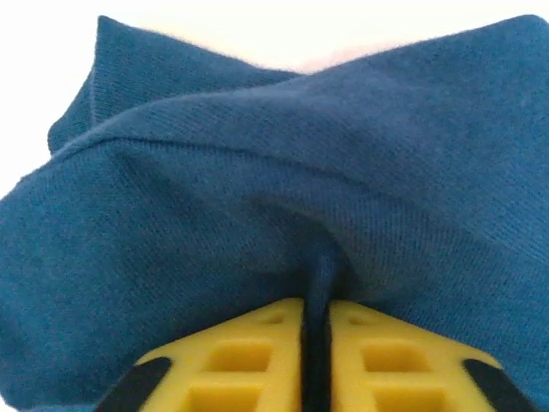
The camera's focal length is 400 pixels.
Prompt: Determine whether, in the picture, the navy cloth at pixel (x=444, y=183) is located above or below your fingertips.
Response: The navy cloth at pixel (x=444, y=183) appears above the fingertips in the picture.

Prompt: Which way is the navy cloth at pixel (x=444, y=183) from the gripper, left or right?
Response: That's right.

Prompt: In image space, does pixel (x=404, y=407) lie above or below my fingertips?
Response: In the picture, pixel (x=404, y=407) is below the fingertips.

